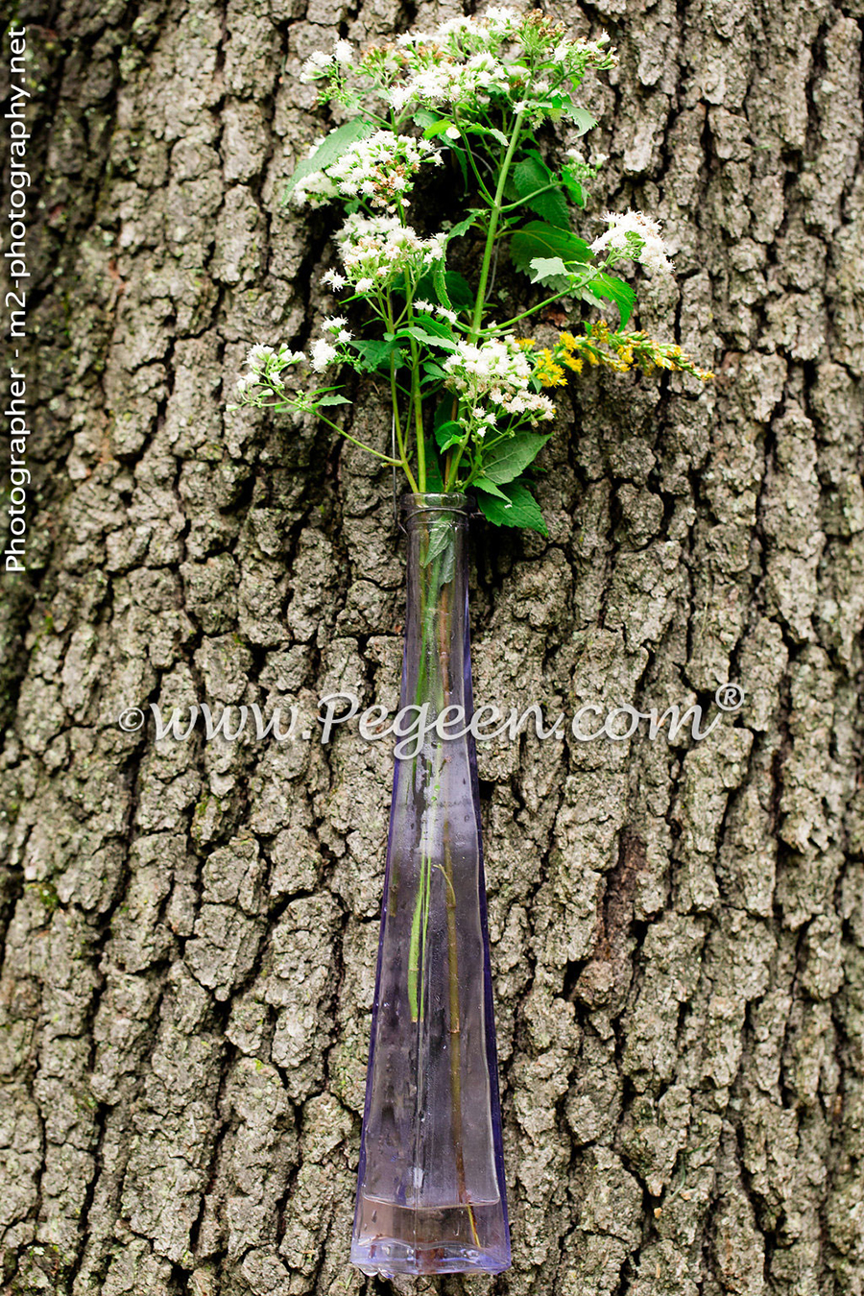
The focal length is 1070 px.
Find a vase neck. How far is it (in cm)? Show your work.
Position in the image: (436, 602)
Opposite edges: (436, 713), (438, 495)
Apparent size = √((438 − 436)² + (713 − 495)²) = 218 px
Physical size ≈ 7.3 cm
Depth = focal length × physical size / apparent size = 1070 × 7.3 / 218 = 35.8 cm
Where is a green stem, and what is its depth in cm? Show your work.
Position in the image: (486, 271)
Opposite edges: (447, 489), (517, 113)
Apparent size = √((517 − 447)² + (489 − 113)²) = 382 px
Physical size ≈ 13.0 cm
Depth = focal length × physical size / apparent size = 1070 × 13.0 / 382 = 36.4 cm
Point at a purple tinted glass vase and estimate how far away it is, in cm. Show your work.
Position in the image: (436, 955)
Opposite edges: (429, 1273), (436, 495)
Apparent size = √((436 − 429)² + (1273 − 495)²) = 778 px
Physical size ≈ 25.1 cm
Depth = focal length × physical size / apparent size = 1070 × 25.1 / 778 = 34.5 cm
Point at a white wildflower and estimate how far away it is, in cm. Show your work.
Position in the image: (371, 170)
Opposite edges: (293, 196), (438, 149)
Apparent size = √((438 − 293)² + (196 − 149)²) = 152 px
Physical size ≈ 4.9 cm
Depth = focal length × physical size / apparent size = 1070 × 4.9 / 152 = 34.5 cm
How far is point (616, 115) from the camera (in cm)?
40.4
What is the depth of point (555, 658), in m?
0.394
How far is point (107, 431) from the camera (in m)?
0.420
